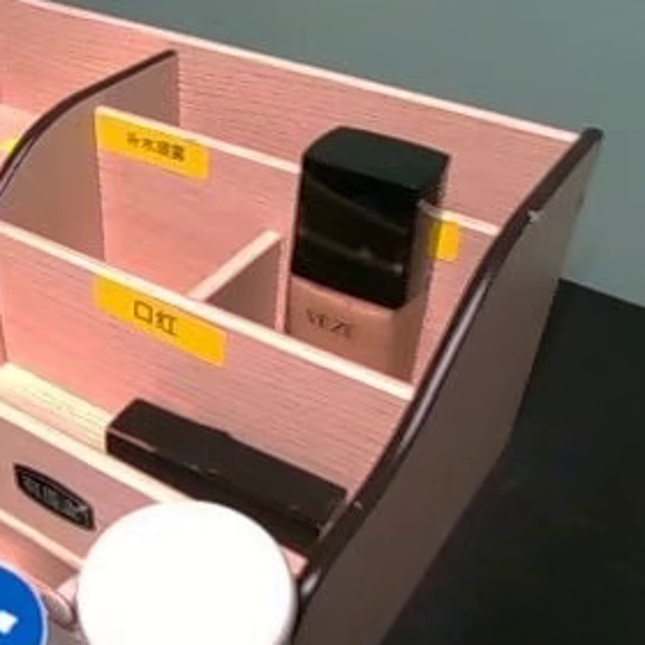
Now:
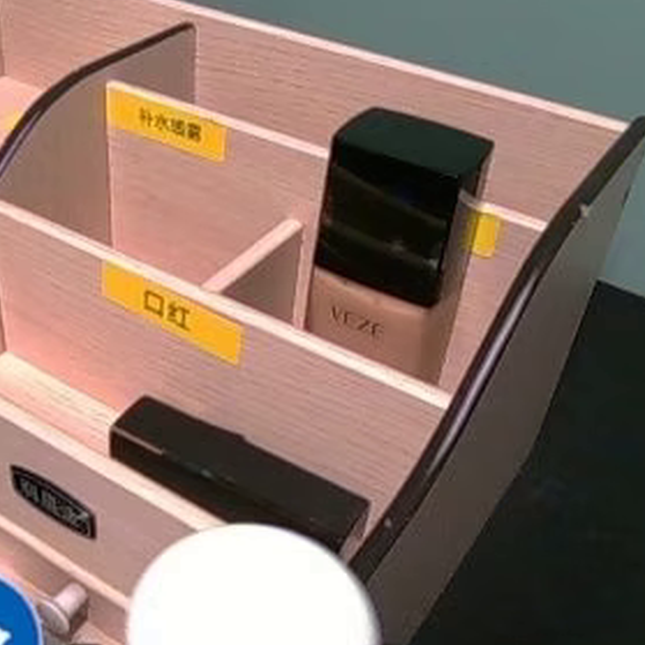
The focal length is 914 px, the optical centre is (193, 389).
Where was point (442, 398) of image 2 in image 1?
[408, 391]
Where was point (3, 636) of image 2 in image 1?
[10, 620]
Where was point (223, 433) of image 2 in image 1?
[209, 430]
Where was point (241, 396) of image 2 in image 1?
[226, 395]
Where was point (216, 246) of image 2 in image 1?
[200, 257]
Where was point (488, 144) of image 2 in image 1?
[445, 157]
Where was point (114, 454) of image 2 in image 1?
[110, 451]
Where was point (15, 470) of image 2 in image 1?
[18, 469]
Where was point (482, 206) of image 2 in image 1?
[442, 214]
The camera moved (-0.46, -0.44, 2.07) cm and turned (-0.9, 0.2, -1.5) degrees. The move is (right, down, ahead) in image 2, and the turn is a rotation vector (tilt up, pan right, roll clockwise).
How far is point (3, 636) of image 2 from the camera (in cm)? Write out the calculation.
Same point in image 1: (10, 620)
Lens distortion: small
With the camera's turn undone = (10, 620) rotated by (0.9, -0.2, 1.5) degrees = (2, 600)
Shift in y = 600 − 636 = -36 px
Pixels from centre = 600 − 389 = 211 px
Depth = (focal length × move down − pixels from centre × move ahead) ÷ shift = (914 × (-0.44) − 211 × 2.07) ÷ (-36) = (-402.16 − 436.77) ÷ (-36) = -838.93 ÷ (-36) = 23.3 cm
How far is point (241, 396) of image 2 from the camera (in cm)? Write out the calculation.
Same point in image 1: (226, 395)
Lens distortion: small
With the camera's turn undone = (226, 395) rotated by (0.9, -0.2, 1.5) degrees = (223, 381)
Shift in x = 223 − 241 = -18 px
Pixels from centre = 223 − 193 = 30 px
Depth = (focal length × move right − pixels from centre × move ahead) ÷ shift = (914 × (-0.46) − 30 × 2.07) ÷ (-18) = (-420.44 − 62.1) ÷ (-18) = -482.54 ÷ (-18) = 26.8 cm
